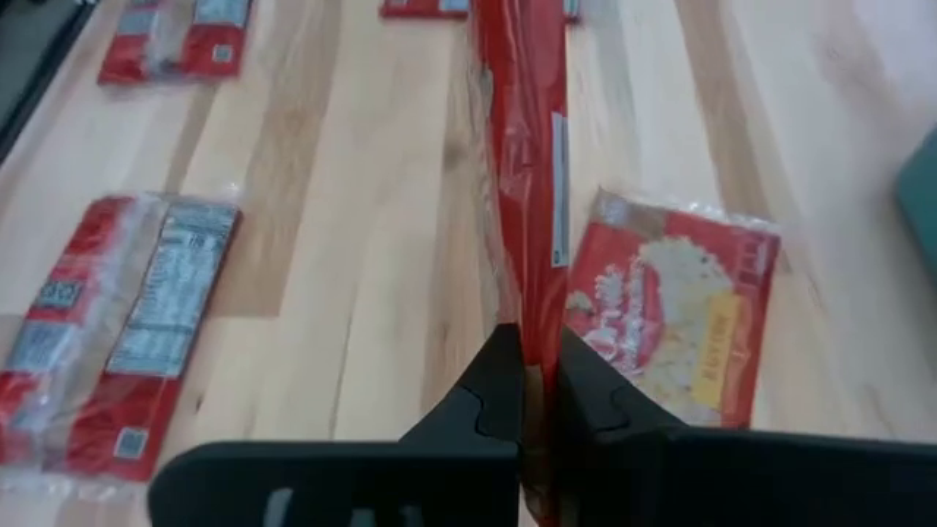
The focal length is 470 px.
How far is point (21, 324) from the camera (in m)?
0.260
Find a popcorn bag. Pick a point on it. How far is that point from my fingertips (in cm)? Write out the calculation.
Where the fingertips would meet: pixel (521, 346), depth ≈ 10.9 cm
Popcorn bag: pixel (92, 372), depth ≈ 24.7 cm
Ahead = object depth - fingertip depth = 24.7 - 10.9 = 13.8 cm
Right of the fingertips ≈ -21.3 cm
Down from the fingertips ≈ 3.8 cm
Distance = √(ahead² + right² + down²) = √(13.8² + (-21.3)² + 3.8²) = 25.7 cm
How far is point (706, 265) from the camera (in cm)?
25.4
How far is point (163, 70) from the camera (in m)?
0.357
